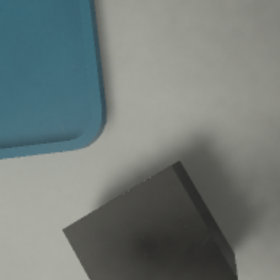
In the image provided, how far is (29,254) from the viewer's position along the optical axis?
27.3cm

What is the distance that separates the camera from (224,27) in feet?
0.853

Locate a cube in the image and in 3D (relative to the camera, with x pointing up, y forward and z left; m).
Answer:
(153, 251), at (-0.041, 0.216, -0.005)

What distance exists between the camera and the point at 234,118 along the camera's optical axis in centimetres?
26.0

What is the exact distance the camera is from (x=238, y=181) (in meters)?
0.260
